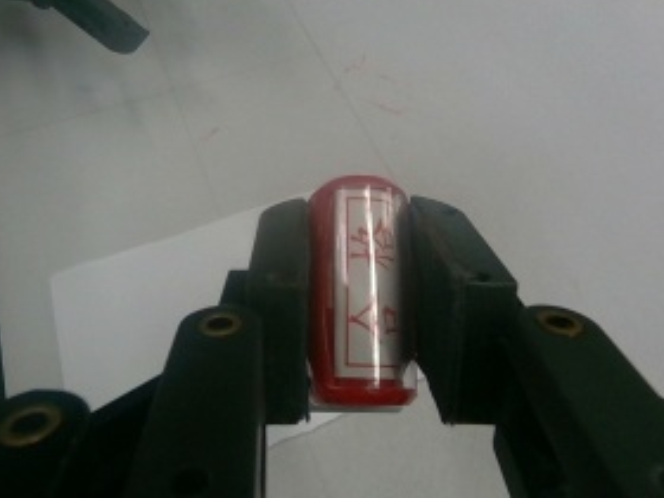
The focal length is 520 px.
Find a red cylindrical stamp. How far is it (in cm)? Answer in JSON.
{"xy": [359, 330], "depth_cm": 8.5}
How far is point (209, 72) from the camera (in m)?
0.308
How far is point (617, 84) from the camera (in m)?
0.316
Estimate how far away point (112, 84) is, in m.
0.301
